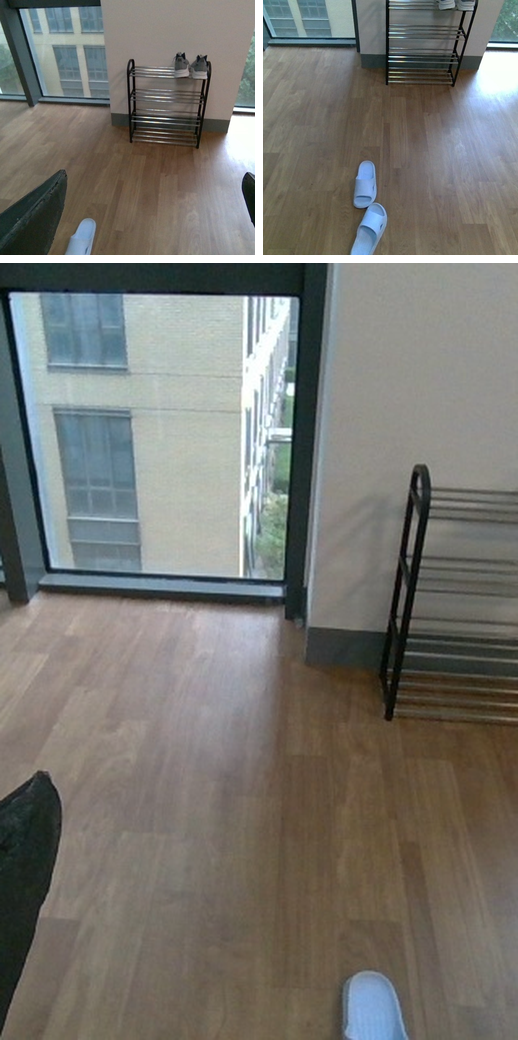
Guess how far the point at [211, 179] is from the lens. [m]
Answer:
1.11 meters
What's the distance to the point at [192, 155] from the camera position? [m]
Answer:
1.28 meters
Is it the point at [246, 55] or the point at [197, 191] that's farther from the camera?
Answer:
the point at [246, 55]
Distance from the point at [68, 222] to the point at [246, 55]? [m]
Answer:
1.30 meters
